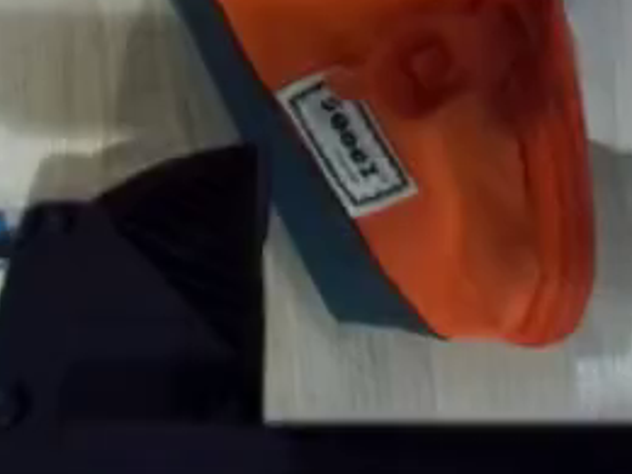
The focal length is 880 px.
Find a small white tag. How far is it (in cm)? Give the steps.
Pixel: (343, 137)
Opposite edges: (307, 79), (386, 205)
Size in the image = sqrt((386 - 307)^2 + (205 - 79)^2) = 149 px
Actual size: about 3.5 cm
Depth = focal length * actual size / size in the image = 880 * 3.5 / 149 = 20.7 cm
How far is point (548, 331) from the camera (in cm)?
20.3
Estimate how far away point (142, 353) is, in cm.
13.4
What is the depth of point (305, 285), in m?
0.256
